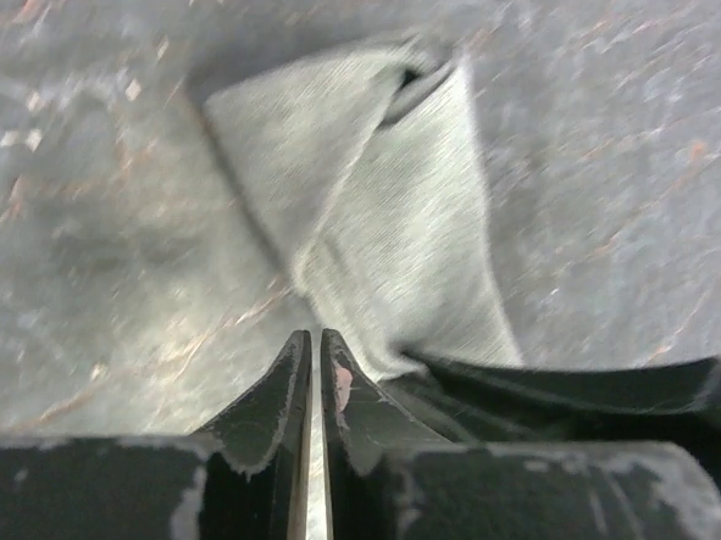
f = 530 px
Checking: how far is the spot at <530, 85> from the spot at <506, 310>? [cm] approx. 11.2 cm
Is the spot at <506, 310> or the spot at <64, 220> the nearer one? the spot at <64, 220>
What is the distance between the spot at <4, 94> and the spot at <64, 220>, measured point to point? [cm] approx. 3.7 cm
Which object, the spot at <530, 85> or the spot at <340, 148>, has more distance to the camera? the spot at <530, 85>
